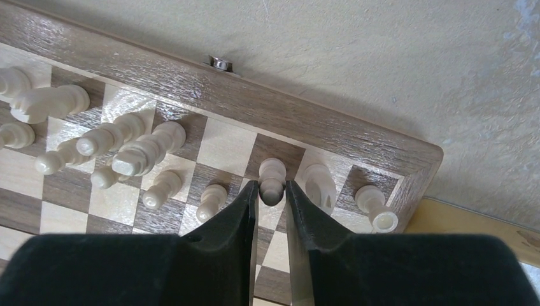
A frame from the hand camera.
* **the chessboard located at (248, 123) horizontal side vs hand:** left
